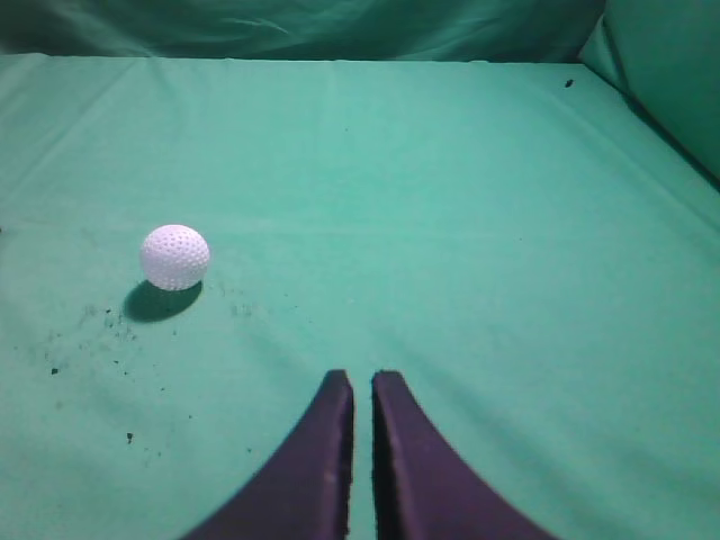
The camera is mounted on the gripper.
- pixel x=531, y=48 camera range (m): 0.704
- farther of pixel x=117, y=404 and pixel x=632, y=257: pixel x=632, y=257
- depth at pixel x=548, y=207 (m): 0.423
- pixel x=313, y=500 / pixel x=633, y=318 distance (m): 0.304
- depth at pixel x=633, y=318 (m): 0.325
